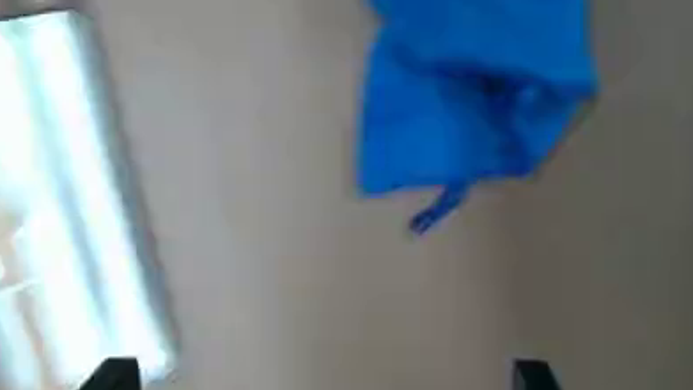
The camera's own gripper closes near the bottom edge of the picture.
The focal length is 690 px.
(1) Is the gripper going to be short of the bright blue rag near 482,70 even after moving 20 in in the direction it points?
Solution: No.
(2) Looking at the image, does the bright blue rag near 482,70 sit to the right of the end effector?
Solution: Yes.
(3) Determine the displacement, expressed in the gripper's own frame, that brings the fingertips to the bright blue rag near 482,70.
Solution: Right by 2.7 in, up by 2.6 in and forward by 9.6 in.
